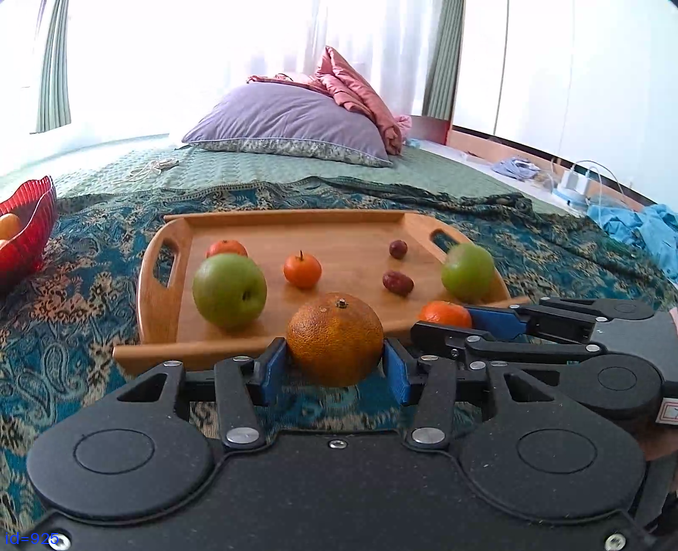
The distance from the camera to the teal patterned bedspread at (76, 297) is 240 mm.
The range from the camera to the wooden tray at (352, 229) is 436 mm.
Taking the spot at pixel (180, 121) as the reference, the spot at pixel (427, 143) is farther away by 323 mm.
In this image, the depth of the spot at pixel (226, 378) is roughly 88 mm.
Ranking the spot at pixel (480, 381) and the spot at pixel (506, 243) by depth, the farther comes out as the spot at pixel (506, 243).
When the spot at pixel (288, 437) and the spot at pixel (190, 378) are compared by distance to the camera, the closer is the spot at pixel (288, 437).
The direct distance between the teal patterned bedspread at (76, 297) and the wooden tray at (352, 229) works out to 356 mm.
